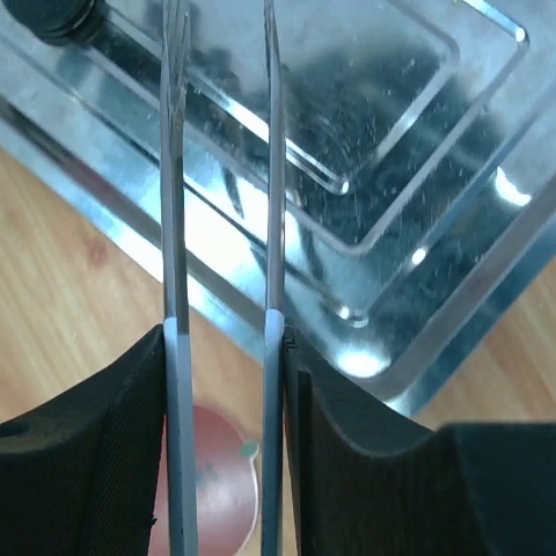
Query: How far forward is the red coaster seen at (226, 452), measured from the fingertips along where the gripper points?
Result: about 0.010 m
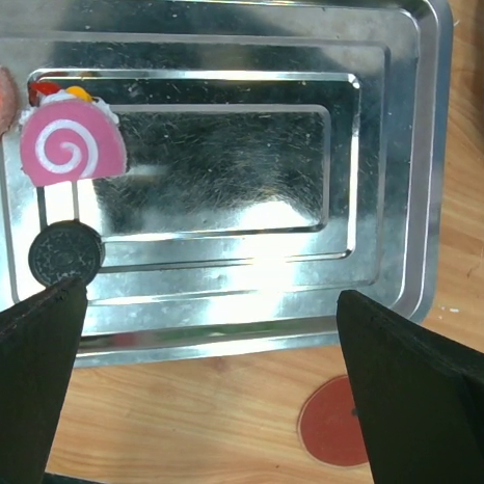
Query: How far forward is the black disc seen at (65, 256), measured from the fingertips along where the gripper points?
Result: about 0.094 m
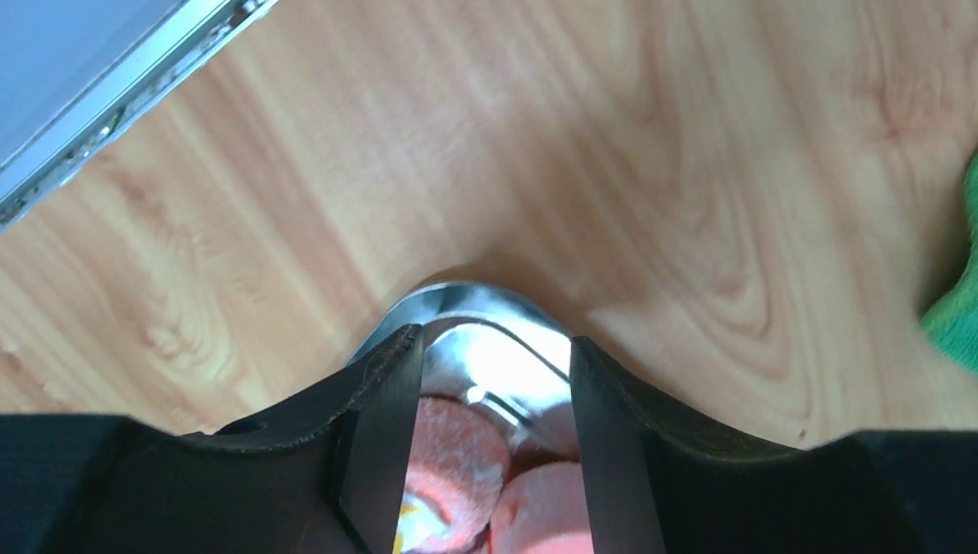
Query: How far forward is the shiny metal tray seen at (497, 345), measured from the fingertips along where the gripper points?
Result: about 0.014 m
